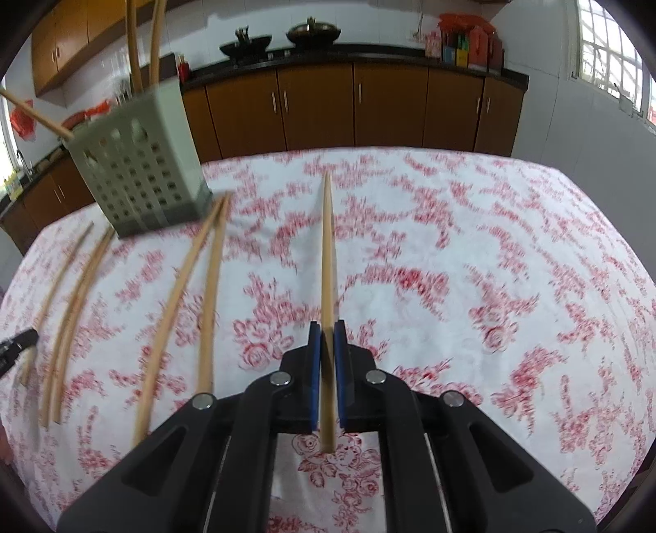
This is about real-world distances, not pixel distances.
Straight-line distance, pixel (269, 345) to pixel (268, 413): 8.2 cm.
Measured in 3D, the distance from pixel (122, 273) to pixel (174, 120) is 15.1 cm.
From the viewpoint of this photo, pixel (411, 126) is 119.7 cm away.
